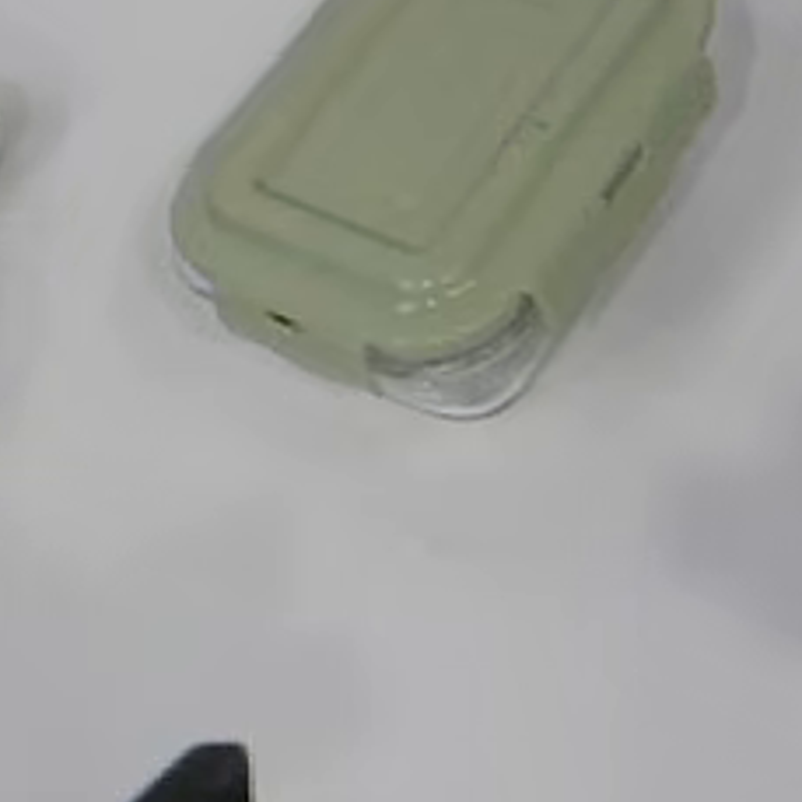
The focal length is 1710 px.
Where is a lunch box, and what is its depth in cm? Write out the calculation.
Position in the image: (446, 141)
Edges: (311, 18), (619, 272)
Size in the image = √((619 − 311)² + (272 − 18)²) = 399 px
Physical size ≈ 10.6 cm
Depth = focal length × physical size ÷ size in the image = 1710 × 10.6 ÷ 399 = 45.4 cm
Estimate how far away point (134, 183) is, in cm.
50.8
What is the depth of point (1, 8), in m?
0.554
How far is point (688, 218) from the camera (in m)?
0.470
